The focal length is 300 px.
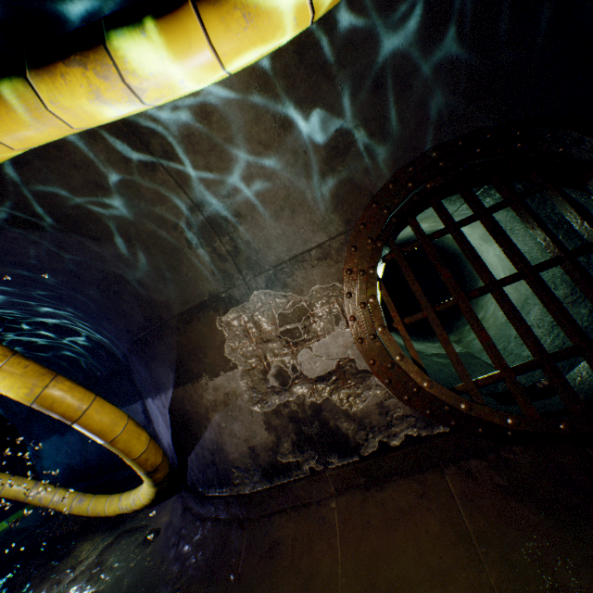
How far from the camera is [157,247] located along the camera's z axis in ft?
11.7

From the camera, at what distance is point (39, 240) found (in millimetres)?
3418

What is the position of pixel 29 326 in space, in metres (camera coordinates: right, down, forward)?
(-5.75, 0.65, 6.38)

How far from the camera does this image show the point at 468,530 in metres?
2.63

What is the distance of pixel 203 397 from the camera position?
4.02 meters

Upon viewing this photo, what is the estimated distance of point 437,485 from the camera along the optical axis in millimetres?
3037

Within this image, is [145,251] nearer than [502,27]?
No

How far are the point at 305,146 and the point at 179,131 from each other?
121 centimetres

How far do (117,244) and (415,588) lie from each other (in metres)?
4.43

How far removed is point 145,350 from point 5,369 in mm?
1507

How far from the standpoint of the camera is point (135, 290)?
154 inches

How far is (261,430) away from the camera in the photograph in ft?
12.6

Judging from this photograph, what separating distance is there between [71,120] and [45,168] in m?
1.42

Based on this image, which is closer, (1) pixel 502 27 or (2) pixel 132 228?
(1) pixel 502 27

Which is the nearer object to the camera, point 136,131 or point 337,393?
point 136,131

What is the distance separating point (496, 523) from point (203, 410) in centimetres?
339

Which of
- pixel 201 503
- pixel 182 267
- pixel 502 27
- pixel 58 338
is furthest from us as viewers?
pixel 58 338

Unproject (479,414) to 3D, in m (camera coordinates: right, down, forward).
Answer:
(1.44, 0.93, 2.34)

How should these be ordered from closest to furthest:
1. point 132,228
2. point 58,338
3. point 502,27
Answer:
point 502,27 → point 132,228 → point 58,338

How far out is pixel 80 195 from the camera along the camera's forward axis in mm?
3018

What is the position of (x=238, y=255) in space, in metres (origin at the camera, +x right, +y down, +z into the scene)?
(-0.70, -0.50, 3.60)

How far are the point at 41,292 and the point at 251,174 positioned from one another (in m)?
3.83

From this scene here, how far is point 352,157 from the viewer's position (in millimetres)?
3107
